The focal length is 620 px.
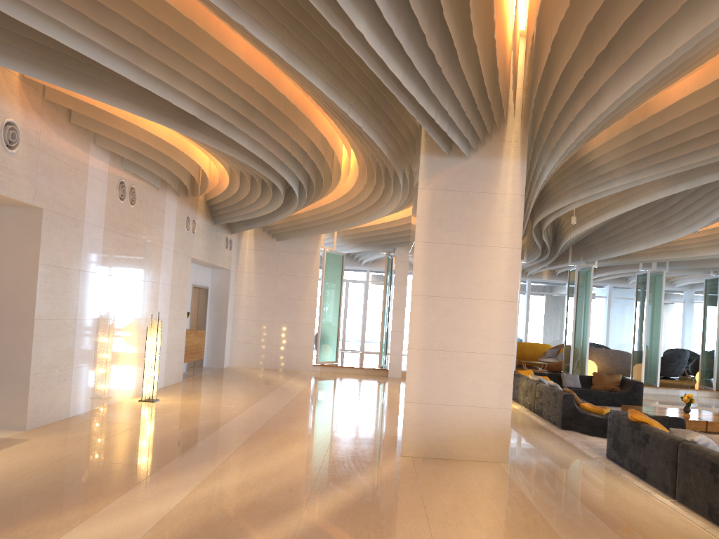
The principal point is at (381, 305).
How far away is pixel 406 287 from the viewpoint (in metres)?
16.9

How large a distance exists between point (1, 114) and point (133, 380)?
512 centimetres

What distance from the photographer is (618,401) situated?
13.3 metres

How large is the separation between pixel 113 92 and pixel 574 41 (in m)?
4.31

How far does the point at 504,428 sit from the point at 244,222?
979 cm

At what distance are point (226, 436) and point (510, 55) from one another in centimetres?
563

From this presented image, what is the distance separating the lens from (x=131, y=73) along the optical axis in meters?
5.41

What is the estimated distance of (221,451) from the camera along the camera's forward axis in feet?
22.5

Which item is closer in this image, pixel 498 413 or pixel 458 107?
pixel 458 107

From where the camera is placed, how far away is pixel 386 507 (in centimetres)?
521

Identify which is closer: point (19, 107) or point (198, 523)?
point (198, 523)

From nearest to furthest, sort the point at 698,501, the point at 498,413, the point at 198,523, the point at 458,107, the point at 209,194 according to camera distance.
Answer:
the point at 198,523 < the point at 698,501 < the point at 458,107 < the point at 498,413 < the point at 209,194

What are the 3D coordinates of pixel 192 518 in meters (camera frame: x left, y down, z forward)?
(1.40, 1.59, 4.62)

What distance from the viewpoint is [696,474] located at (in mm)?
5593

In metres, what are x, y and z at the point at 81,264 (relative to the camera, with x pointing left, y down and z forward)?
(3.99, -0.54, 8.29)

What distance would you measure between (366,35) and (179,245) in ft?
29.0

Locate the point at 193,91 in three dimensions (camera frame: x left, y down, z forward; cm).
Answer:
(182, -208, 604)

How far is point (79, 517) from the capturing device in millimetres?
4491

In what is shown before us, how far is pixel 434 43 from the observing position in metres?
4.84

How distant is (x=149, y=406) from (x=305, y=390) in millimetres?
3836

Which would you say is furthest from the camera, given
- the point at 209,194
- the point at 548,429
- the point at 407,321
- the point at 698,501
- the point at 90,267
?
the point at 209,194

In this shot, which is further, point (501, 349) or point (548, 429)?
point (548, 429)

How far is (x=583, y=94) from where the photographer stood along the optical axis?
5.59m
